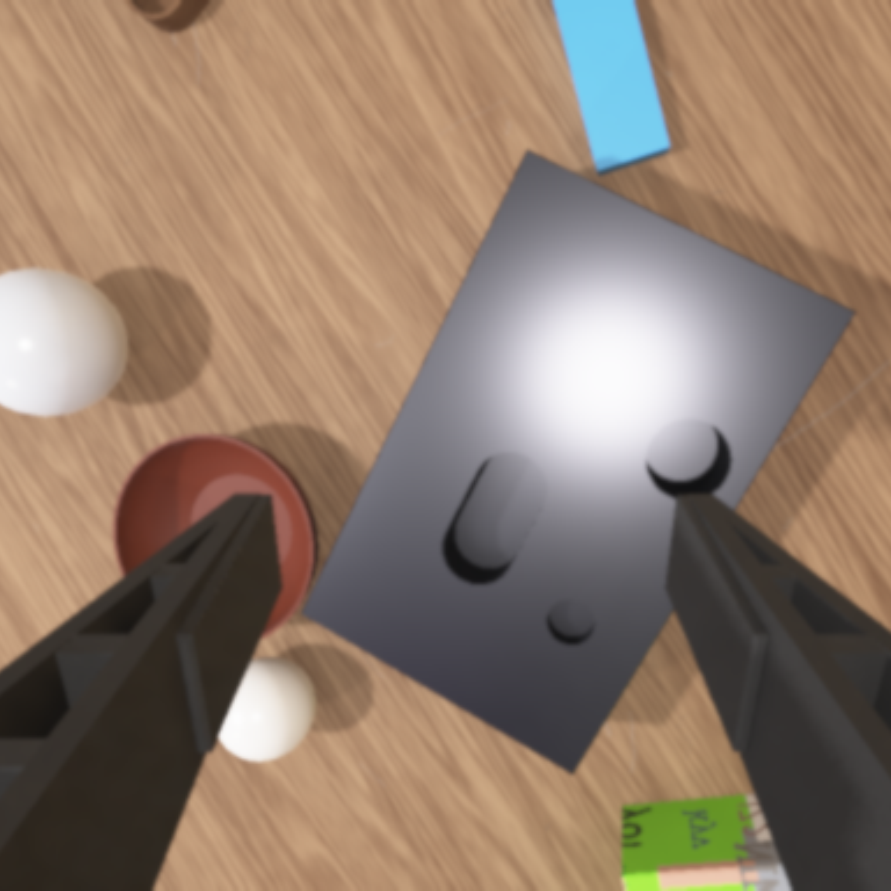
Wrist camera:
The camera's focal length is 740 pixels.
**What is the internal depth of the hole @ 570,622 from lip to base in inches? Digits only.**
0.3

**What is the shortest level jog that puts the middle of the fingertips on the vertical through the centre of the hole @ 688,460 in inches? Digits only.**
1.7

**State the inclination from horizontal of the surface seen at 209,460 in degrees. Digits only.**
37

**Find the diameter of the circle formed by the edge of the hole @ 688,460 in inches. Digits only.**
1.0

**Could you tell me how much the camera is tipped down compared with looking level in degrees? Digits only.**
74

